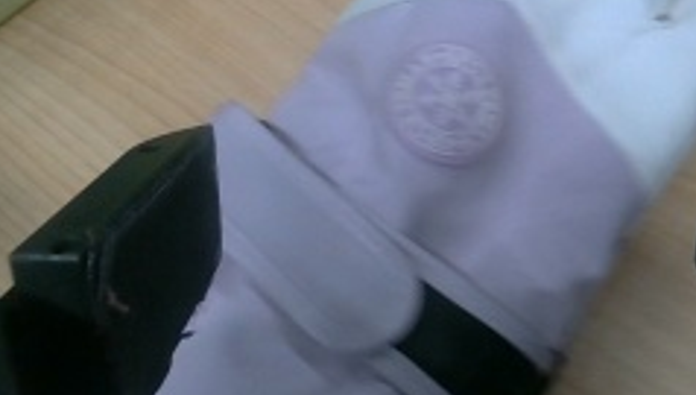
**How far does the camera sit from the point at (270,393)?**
approx. 0.146 meters

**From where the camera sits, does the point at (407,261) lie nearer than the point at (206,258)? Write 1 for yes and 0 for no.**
0

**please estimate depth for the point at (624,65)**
approx. 0.155 meters

